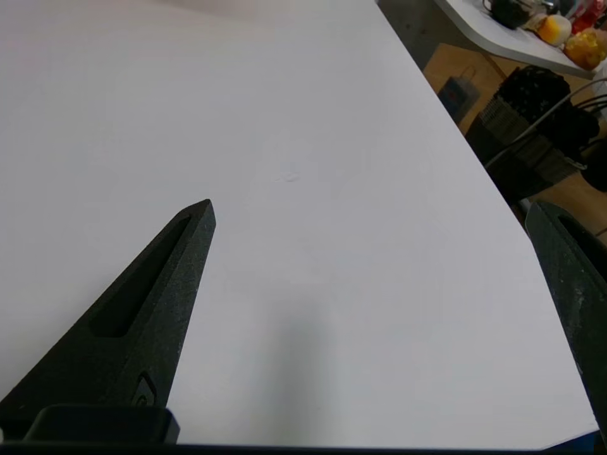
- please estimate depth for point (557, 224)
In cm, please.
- 10.0 cm
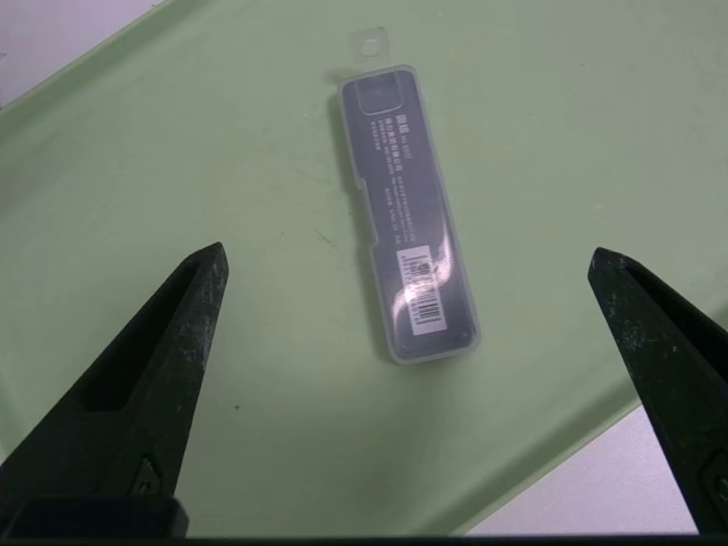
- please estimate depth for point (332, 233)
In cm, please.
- 21.5 cm
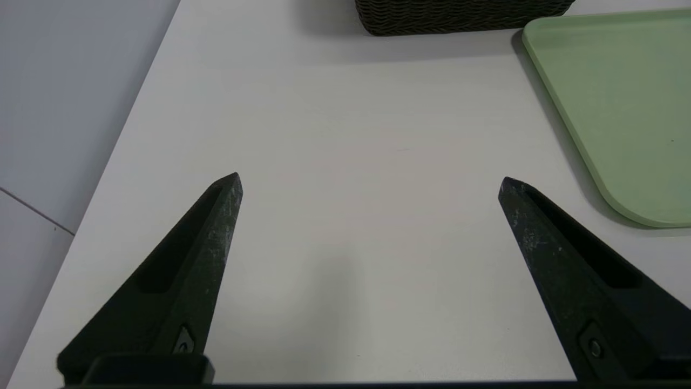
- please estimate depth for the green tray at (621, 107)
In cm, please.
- 32.3 cm
